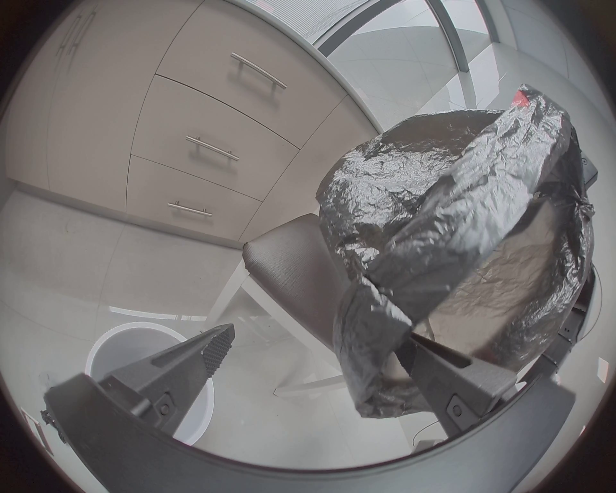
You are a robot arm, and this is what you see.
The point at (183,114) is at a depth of 10.7 inches.
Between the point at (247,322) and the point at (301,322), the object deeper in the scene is the point at (247,322).
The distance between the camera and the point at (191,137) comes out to 12.3 inches.
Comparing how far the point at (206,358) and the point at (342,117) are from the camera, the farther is the point at (342,117).
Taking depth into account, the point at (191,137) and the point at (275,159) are 9.6 inches apart.
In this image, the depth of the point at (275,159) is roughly 18.3 inches.
